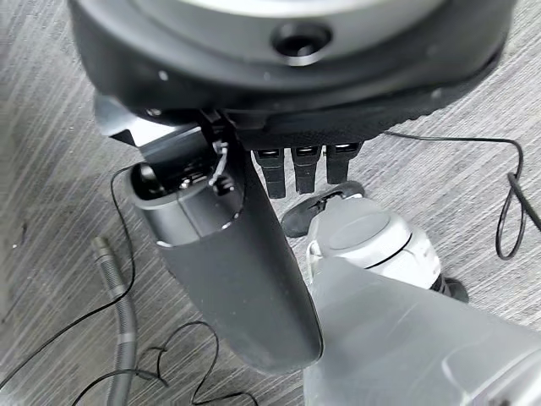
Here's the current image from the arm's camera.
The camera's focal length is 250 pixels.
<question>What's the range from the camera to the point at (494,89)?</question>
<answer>Approx. 17.5 in</answer>
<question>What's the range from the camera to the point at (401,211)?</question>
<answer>Approx. 20.4 in</answer>
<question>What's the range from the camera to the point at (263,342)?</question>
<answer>Approx. 3.3 in</answer>
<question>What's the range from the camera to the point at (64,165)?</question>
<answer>Approx. 25.6 in</answer>
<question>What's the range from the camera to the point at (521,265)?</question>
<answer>Approx. 19.1 in</answer>
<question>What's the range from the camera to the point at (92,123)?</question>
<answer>Approx. 24.0 in</answer>
